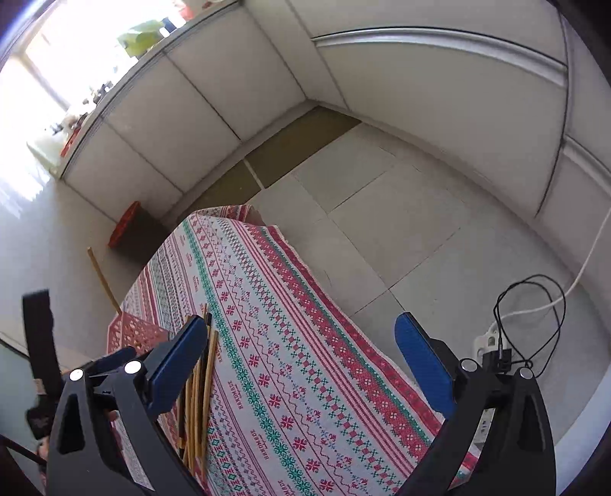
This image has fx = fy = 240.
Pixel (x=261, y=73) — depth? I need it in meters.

0.846 meters.

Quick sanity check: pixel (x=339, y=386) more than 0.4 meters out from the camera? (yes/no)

No.

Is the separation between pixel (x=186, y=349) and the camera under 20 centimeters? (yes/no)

Yes.

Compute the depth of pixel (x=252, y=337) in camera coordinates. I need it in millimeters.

275 millimeters.

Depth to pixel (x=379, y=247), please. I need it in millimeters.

548 millimeters.

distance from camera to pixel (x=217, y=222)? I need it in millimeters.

446 millimeters.

